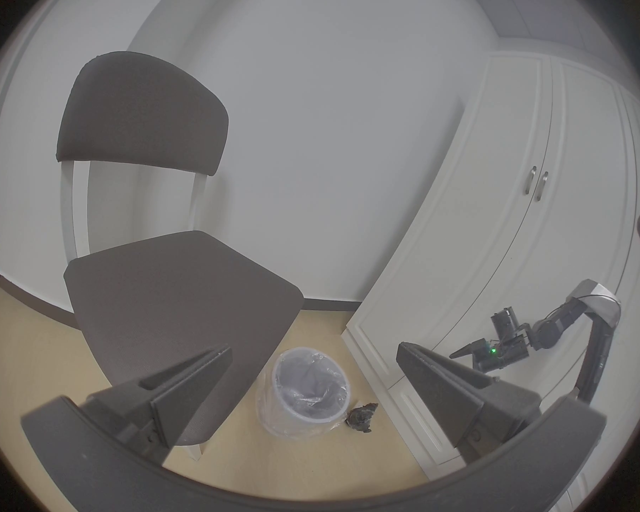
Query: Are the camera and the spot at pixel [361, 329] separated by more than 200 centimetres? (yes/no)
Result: No
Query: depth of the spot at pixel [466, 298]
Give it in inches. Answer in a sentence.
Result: The z-distance from the camera to the spot at pixel [466, 298] is 20.5 inches.
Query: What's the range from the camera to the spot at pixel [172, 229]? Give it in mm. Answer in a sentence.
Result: The estimated depth of the spot at pixel [172, 229] from the camera is 561 millimetres.
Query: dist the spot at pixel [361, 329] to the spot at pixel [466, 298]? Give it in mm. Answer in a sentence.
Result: Between the spot at pixel [361, 329] and the spot at pixel [466, 298], the distance is 515 millimetres.
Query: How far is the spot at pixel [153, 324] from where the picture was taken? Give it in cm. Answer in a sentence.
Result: From the lens, the spot at pixel [153, 324] is about 17.9 centimetres away.
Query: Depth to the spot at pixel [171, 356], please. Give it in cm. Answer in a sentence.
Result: The spot at pixel [171, 356] has a depth from the camera of 16.1 centimetres.
